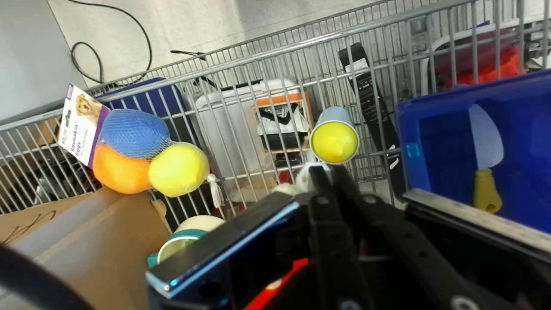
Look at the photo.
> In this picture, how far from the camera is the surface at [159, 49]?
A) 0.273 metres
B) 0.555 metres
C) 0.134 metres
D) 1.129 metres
D) 1.129 metres
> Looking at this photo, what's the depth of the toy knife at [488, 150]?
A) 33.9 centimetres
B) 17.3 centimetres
A) 33.9 centimetres
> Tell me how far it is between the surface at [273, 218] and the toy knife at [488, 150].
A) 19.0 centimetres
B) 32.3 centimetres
B) 32.3 centimetres
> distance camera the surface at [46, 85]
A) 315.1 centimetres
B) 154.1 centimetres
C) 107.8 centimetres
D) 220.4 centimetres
C) 107.8 centimetres
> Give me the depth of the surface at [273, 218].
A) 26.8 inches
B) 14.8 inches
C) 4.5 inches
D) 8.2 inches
C) 4.5 inches
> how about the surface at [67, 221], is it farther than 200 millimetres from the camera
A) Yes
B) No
A) Yes
